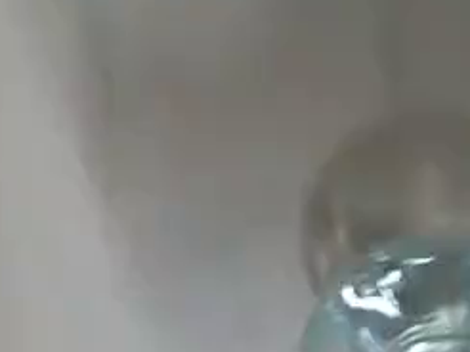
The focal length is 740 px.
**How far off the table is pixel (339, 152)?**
0.0 inches.

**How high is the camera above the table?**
9.5 inches.

